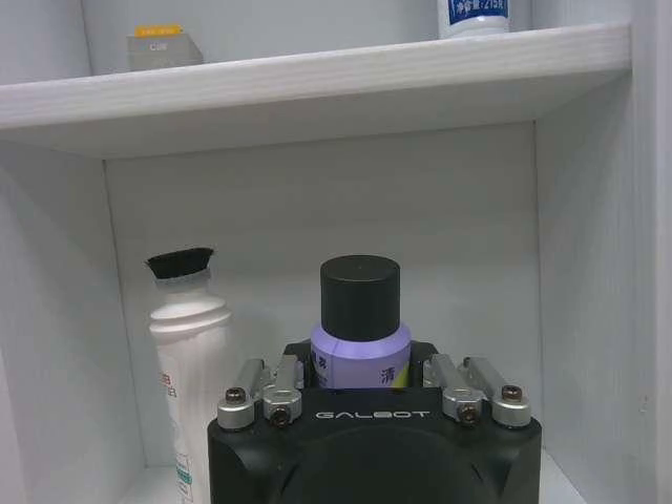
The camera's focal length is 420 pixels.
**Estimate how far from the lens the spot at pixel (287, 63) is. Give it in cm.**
16.4 cm.

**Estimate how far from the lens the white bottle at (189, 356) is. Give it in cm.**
19.3 cm.

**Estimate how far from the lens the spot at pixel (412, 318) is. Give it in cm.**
26.2 cm.

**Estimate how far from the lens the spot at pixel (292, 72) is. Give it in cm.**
16.4 cm.

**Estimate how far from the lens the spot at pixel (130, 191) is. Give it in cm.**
26.5 cm.

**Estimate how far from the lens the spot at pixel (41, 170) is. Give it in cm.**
20.5 cm.

